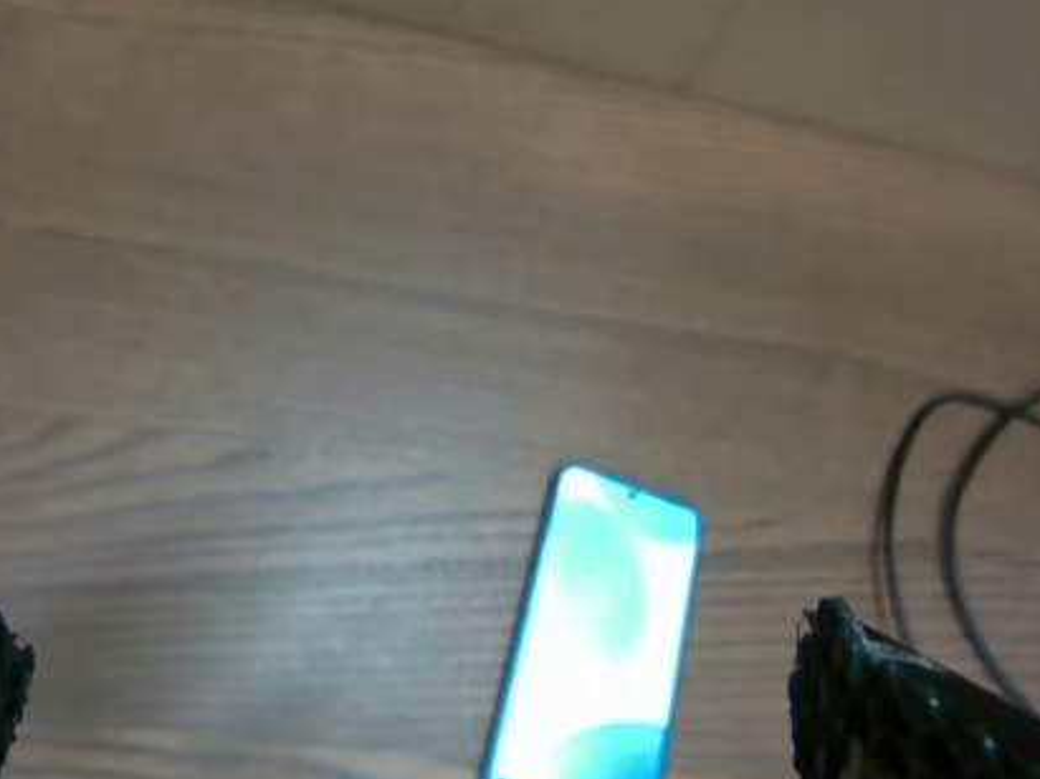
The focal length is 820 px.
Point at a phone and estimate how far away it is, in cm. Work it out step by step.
Position in the image: (578, 757)
Endpoints: (518, 639), (679, 671)
Apparent size = sqrt((679 - 518)**2 + (671 - 639)**2) = 164 px
Actual size ~ 7.7 cm
Depth = focal length * actual size / apparent size = 820 * 7.7 / 164 = 38.5 cm
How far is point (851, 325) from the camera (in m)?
0.475
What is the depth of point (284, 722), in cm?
33.7
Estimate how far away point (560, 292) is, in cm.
43.7
